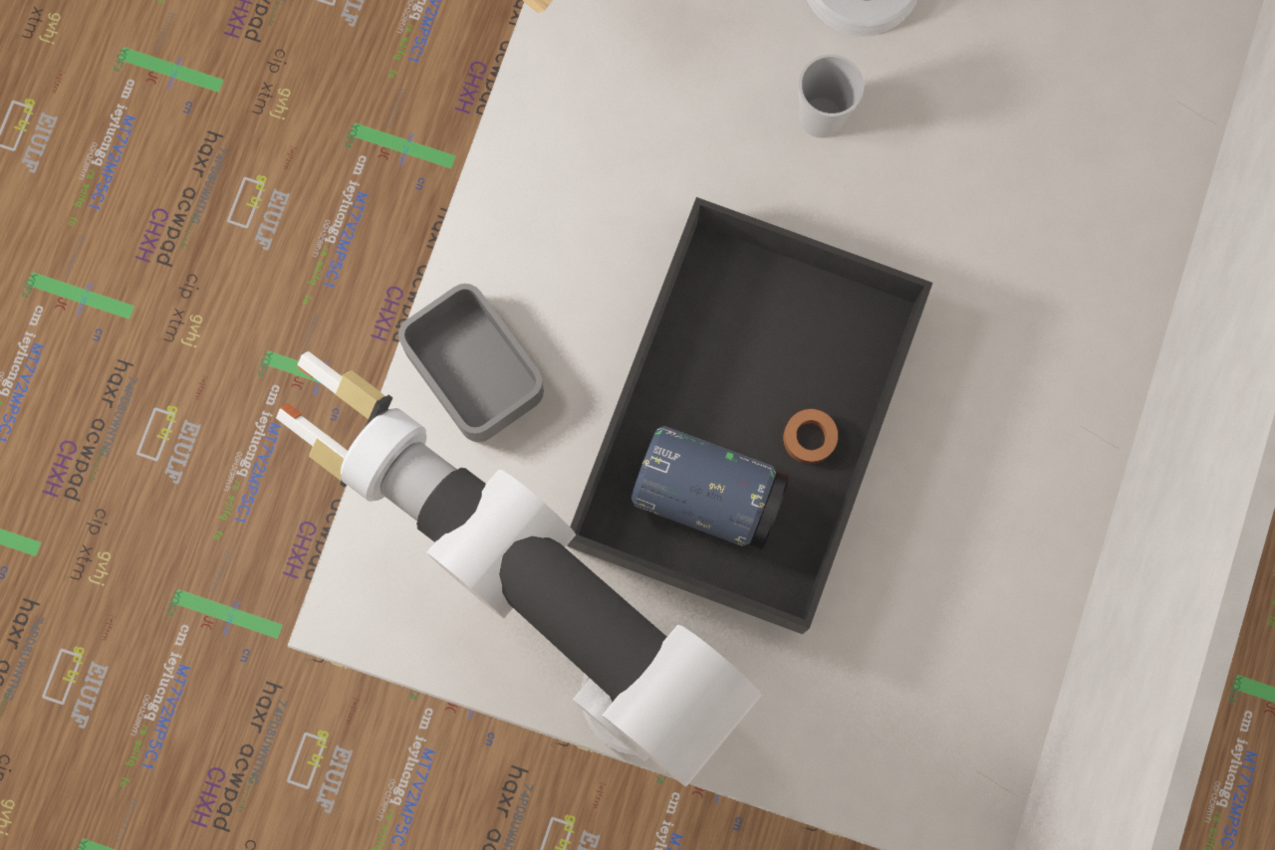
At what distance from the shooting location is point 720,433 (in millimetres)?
2098

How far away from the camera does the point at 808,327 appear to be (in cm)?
212.0

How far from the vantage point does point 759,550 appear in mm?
2076

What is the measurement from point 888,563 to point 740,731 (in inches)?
9.12

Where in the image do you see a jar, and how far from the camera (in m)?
(709, 488), 1.999 m

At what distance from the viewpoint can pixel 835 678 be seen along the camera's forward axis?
6.748 ft

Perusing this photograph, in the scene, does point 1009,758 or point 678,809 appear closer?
point 1009,758

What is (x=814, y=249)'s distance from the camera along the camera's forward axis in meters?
2.072

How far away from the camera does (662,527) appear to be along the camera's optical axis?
6.823 ft

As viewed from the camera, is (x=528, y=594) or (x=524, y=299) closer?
(x=528, y=594)

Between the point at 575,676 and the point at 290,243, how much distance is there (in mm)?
1140

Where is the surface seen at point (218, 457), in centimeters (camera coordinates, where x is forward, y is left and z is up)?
(289.9, 60.8, -4.7)

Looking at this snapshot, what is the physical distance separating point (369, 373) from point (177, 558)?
38.2 cm

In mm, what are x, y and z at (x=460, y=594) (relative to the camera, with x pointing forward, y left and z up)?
(2067, 183, -176)

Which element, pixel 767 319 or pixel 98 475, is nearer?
pixel 767 319

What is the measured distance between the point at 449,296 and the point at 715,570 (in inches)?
15.60

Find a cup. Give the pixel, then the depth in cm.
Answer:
(828,94), 215.5 cm

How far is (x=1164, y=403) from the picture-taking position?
2.014 meters

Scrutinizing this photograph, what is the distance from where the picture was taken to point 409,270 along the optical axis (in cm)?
295.3
